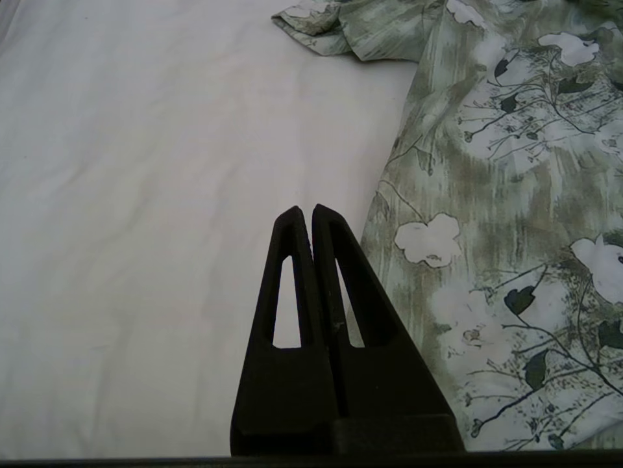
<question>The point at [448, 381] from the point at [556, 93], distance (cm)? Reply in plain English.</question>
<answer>Around 26.1 centimeters.</answer>
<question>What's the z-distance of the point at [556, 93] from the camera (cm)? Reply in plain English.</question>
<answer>Estimated at 37.0 centimeters.</answer>
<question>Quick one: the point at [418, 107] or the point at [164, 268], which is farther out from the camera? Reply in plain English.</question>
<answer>Probably the point at [418, 107].</answer>
